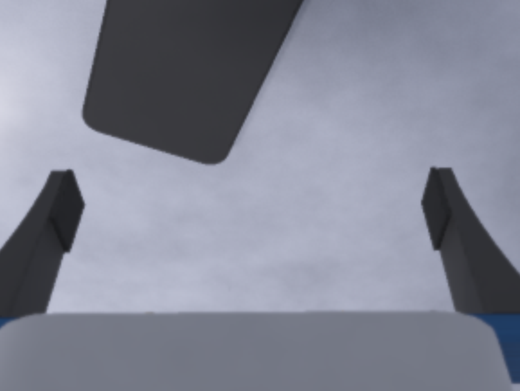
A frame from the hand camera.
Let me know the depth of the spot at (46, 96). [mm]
Roughly 258 mm.
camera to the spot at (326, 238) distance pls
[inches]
The depth is 12.9 in.
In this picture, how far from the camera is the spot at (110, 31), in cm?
The depth is 22.2 cm.
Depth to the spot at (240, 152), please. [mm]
280 mm from the camera.
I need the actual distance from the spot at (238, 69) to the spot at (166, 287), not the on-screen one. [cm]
Roughly 18.6 cm.
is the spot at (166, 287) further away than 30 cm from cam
Yes
